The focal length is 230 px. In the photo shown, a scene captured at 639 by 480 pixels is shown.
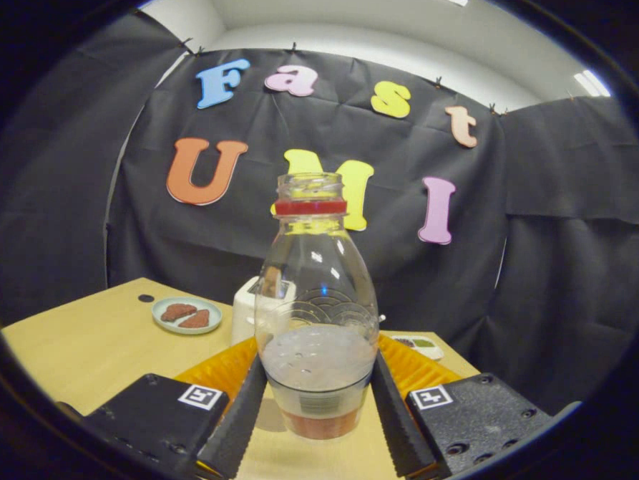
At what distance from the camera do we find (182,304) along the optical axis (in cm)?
59.0

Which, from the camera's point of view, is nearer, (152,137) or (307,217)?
(307,217)

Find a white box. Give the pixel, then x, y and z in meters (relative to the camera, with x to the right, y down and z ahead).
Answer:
(244, 312), at (-0.151, 0.166, 0.433)

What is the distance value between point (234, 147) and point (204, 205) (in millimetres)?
282

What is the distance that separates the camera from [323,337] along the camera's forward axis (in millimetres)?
90

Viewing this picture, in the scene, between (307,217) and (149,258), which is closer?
(307,217)

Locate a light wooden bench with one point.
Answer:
[83,344]

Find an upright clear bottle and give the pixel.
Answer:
[315,316]

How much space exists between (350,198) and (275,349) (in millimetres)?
791

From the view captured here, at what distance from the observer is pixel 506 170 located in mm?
872

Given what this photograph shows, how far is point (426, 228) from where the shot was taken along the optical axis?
2.779 ft

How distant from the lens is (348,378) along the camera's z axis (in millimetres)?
90

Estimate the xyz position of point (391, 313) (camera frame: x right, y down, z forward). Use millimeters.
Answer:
(282, 326, 845)

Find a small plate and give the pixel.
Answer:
(187,315)

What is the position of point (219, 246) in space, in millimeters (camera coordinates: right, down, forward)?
(-360, 23, 792)

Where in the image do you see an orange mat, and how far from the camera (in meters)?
(219,370), 0.089 meters

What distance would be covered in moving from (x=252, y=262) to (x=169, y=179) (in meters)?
0.529

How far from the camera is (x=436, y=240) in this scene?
850 millimetres

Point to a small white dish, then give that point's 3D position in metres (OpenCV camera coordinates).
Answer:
(423, 345), at (0.318, 0.365, 0.595)

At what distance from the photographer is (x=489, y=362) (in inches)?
28.59

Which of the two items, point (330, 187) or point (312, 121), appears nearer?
point (330, 187)

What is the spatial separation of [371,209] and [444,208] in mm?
316

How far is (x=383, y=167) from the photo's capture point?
2.815 feet
